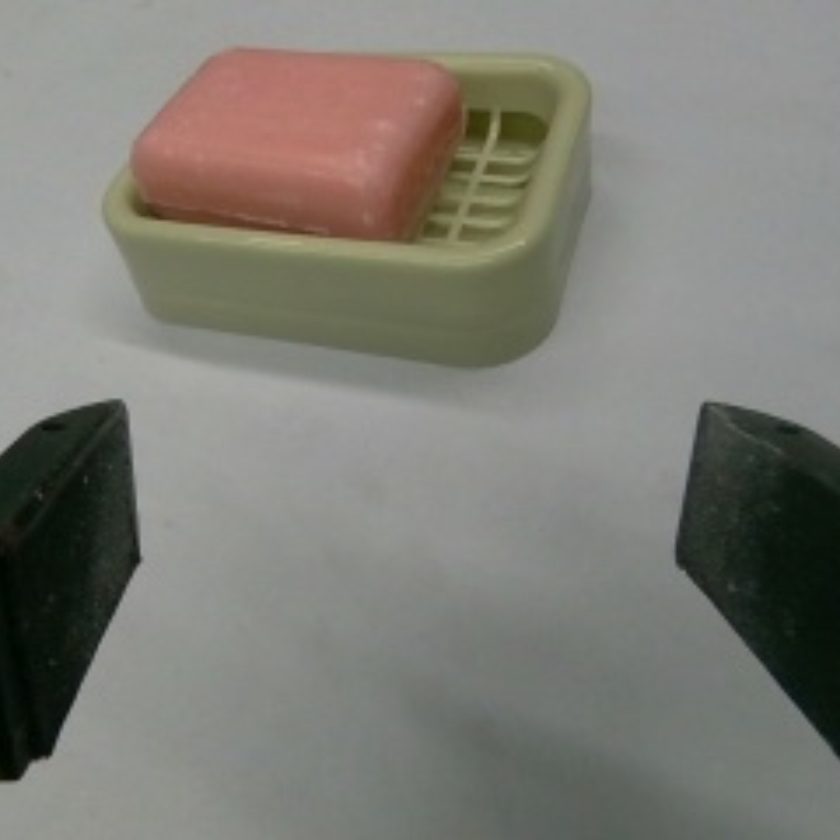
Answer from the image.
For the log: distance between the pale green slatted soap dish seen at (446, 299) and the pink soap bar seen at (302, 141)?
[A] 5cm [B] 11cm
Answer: [A]
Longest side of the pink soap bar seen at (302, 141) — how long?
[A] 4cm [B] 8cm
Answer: [B]
